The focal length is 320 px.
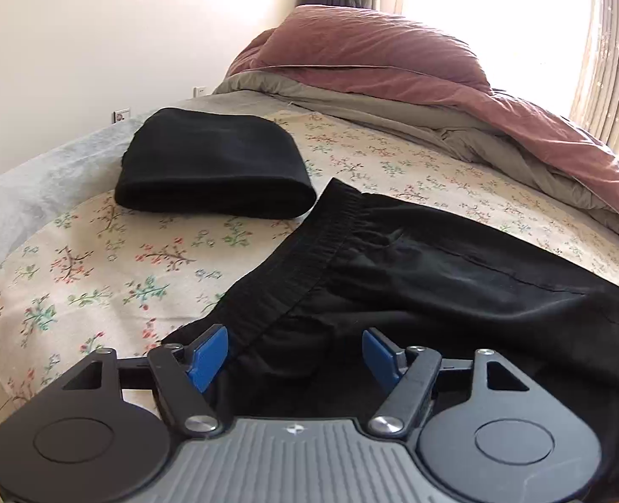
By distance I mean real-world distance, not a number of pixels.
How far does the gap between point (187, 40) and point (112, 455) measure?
1673 mm

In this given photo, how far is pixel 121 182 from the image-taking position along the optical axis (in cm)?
30.2

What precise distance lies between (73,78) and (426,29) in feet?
3.978

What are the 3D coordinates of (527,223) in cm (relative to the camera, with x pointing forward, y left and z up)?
(46.2, -39.0, 5.2)

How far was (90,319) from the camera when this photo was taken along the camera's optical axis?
21.4 cm

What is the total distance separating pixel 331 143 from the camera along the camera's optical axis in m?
0.572

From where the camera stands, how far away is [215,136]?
0.416 meters

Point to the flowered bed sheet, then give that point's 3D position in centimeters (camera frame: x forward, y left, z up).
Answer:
[93,262], at (26.8, 22.2, -1.0)

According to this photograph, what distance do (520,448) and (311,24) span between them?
99.3cm

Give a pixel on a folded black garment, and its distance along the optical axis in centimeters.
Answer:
[211, 169], 34.1 centimeters

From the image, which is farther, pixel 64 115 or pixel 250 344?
pixel 64 115

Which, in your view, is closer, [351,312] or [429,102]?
[351,312]

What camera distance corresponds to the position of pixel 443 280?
26.6 cm

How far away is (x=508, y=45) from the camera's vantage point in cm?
169.5

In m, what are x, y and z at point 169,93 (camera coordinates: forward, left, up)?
(1.270, 0.664, 0.771)

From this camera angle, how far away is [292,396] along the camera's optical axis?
195 mm

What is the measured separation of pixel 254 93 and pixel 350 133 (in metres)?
0.390

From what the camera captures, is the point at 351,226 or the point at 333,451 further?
the point at 351,226

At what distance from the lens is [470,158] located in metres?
0.670

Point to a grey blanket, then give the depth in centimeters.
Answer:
(30, 191), 31.5 centimeters
